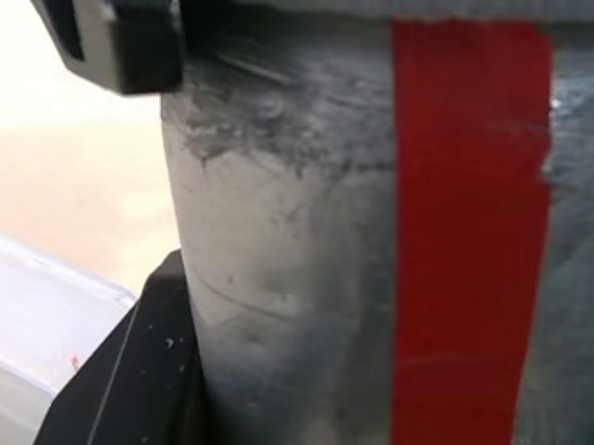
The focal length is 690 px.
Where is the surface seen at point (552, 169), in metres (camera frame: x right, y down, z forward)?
(0.020, -0.004, 0.052)

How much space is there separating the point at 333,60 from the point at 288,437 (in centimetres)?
3.2

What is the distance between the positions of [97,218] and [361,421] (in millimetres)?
276

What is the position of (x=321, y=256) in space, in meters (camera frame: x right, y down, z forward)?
(0.002, 0.003, 0.054)

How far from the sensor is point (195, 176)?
0.189ft

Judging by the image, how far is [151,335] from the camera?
2.72 inches

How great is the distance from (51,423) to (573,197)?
0.160ft

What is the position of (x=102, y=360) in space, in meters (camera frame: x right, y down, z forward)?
(-0.019, 0.013, 0.068)

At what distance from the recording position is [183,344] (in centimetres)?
6.7

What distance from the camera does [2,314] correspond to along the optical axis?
0.840 ft

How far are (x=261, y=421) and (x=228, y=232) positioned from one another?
0.057 ft

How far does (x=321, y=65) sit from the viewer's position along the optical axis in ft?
0.173

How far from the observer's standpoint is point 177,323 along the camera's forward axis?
7.0cm

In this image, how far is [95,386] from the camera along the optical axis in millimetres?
65

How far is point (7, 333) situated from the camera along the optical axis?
25.1 cm

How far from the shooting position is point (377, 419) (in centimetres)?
5.6

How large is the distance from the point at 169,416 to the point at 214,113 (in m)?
0.026
